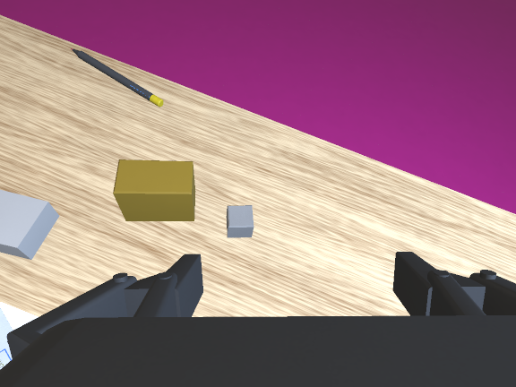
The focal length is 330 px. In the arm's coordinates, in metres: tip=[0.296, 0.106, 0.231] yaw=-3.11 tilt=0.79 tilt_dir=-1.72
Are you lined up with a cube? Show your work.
Cube: pixel (239, 221)
Where the gripper would land if lowered straight down: (260, 333)
Gap right in the image ≈ -0.022 m
Gap up in the image ≈ 0.084 m
Image right, in the arm's axes = (cos(yaw), sin(yaw)) = (cos(-3.11), sin(-3.11)) = (-1.000, -0.032)
Image up, in the arm's axes = (-sin(yaw), cos(yaw)) = (0.032, -1.000)
Move = gap right · image right + gap up · image up = -0.022 · (-1.000, -0.032) + 0.084 · (0.032, -1.000) = (0.025, -0.083) m
Goal = tip + move = (0.296, 0.106) + (0.025, -0.083) = (0.321, 0.023) m
Length of the move = √(0.025² + (-0.083)²) = 0.087 m
Lined up (within 0.02 m)? 0.087 ≥ 0.02, so no
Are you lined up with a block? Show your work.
Block: pixel (155, 190)
Where the gripper would land if lowered straight down: (260, 333)
Gap right in the image ≈ -0.086 m
Gap up in the image ≈ 0.092 m
Image right, in the arm's axes = (cos(yaw), sin(yaw)) = (cos(-3.11), sin(-3.11)) = (-1.000, -0.032)
Image up, in the arm's axes = (-sin(yaw), cos(yaw)) = (0.032, -1.000)
Move = gap right · image right + gap up · image up = -0.086 · (-1.000, -0.032) + 0.092 · (0.032, -1.000) = (0.089, -0.089) m
Goal = tip + move = (0.296, 0.106) + (0.089, -0.089) = (0.385, 0.017) m
Length of the move = √(0.089² + (-0.089)²) = 0.126 m
Lined up (within 0.02 m)? 0.126 ≥ 0.02, so no
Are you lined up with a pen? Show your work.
Pen: pixel (119, 78)
Where the gripper would land if lowered straight down: (260, 333)
Gap right in the image ≈ -0.157 m
Gap up in the image ≈ 0.252 m
Image right, in the arm's axes = (cos(yaw), sin(yaw)) = (cos(-3.11), sin(-3.11)) = (-1.000, -0.032)
Image up, in the arm's axes = (-sin(yaw), cos(yaw)) = (0.032, -1.000)
Move = gap right · image right + gap up · image up = -0.157 · (-1.000, -0.032) + 0.252 · (0.032, -1.000) = (0.165, -0.247) m
Goal = tip + move = (0.296, 0.106) + (0.165, -0.247) = (0.461, -0.141) m
Length of the move = √(0.165² + (-0.247)²) = 0.297 m
Lined up (within 0.02 m)? 0.297 ≥ 0.02, so no
